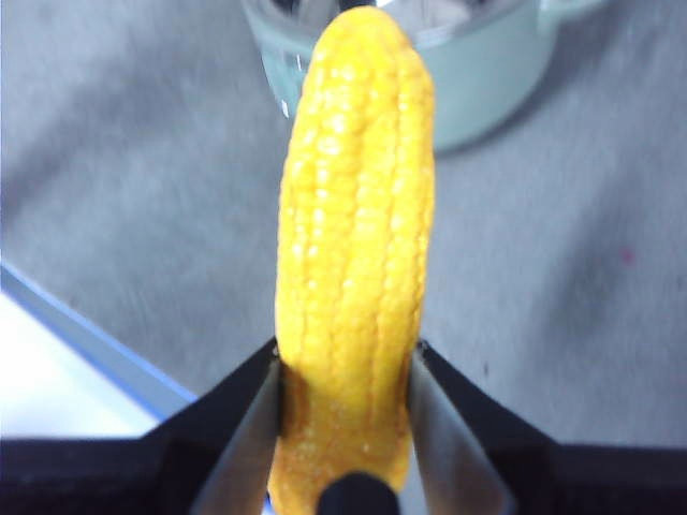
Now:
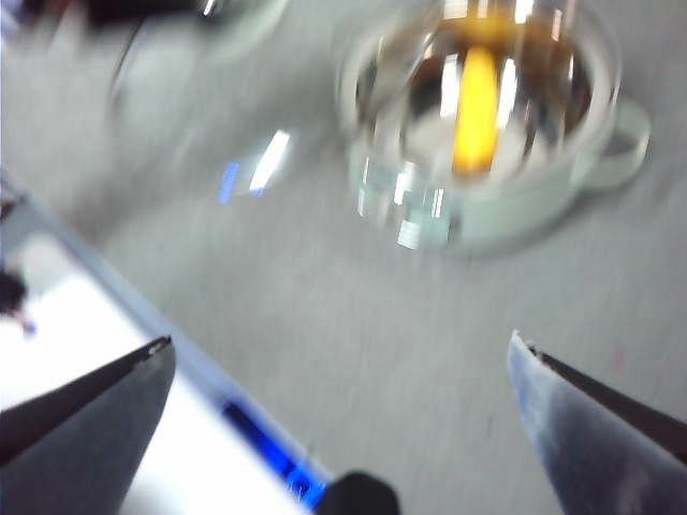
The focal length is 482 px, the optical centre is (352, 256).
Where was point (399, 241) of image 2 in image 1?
hidden
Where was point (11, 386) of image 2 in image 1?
out of view
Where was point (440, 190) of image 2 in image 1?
hidden
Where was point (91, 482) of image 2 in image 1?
on the gripper
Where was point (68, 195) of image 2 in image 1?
out of view
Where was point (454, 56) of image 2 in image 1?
out of view
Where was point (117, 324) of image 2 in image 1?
[16, 320]
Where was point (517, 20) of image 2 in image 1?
out of view
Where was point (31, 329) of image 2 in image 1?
out of view
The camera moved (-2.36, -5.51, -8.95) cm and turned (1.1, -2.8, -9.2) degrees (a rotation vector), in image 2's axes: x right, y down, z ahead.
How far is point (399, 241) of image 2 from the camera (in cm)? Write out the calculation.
Same point in image 1: hidden, so can't triangulate
Depth by eye ≈ 51.6 cm
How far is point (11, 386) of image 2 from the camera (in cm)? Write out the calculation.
Same point in image 1: out of view, so can't triangulate
Depth by eye ≈ 50.8 cm
